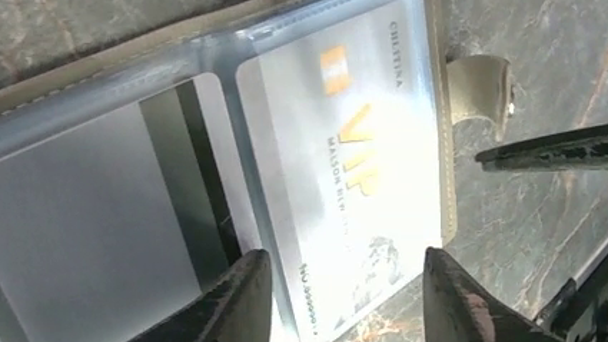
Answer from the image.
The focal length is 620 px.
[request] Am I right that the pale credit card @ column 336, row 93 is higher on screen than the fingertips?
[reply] Yes.
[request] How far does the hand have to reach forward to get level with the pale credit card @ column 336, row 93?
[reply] Roughly 0.035 m ahead of the tips.
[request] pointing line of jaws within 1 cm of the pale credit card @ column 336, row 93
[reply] no
